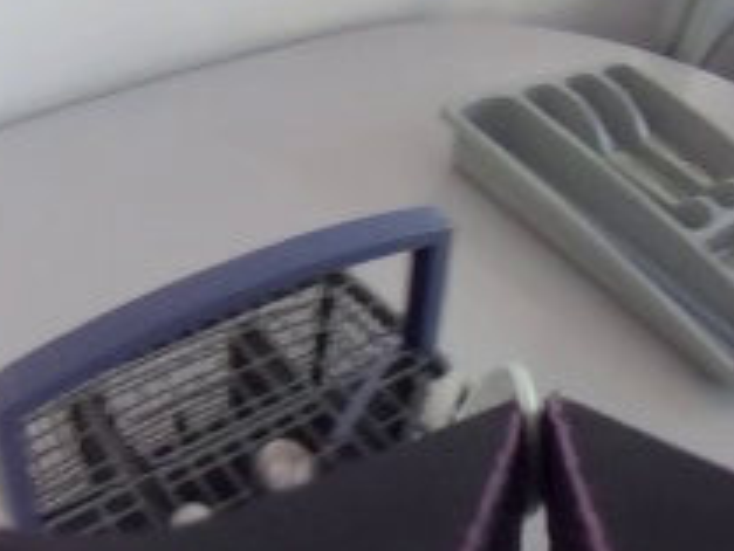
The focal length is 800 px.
the depth at pixel (525,243)? 67 centimeters
the depth at pixel (651,194)? 72 centimeters
the depth at pixel (528,303)? 61 centimeters
the depth at pixel (493,110)? 73 centimeters
the depth at pixel (430,43)? 91 centimeters
